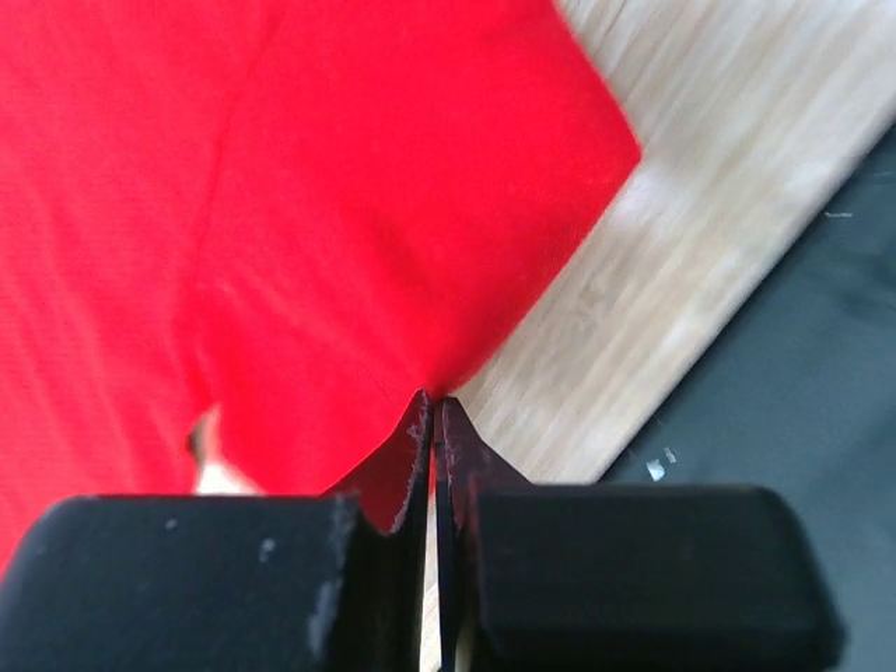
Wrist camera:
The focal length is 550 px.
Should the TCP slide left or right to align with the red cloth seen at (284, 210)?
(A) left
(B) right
A
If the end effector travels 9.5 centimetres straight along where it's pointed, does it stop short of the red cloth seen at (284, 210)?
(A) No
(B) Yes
A
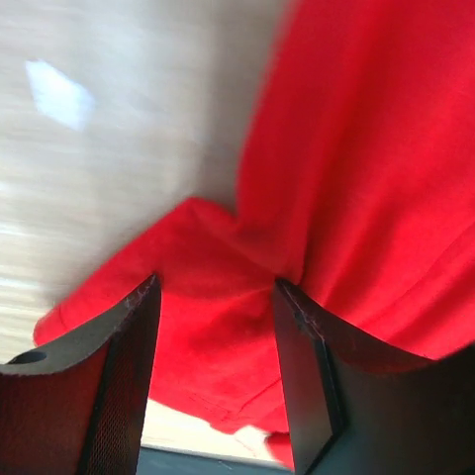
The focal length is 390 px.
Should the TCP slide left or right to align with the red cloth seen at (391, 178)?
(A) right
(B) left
A
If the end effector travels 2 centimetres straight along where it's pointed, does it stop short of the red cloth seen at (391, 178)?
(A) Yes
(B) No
B
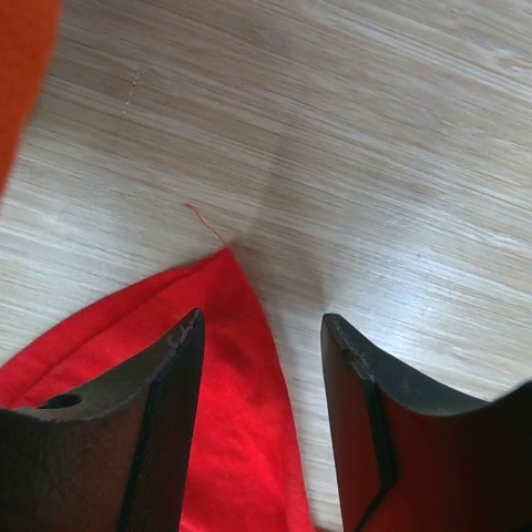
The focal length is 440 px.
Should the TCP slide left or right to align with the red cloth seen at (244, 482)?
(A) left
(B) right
A
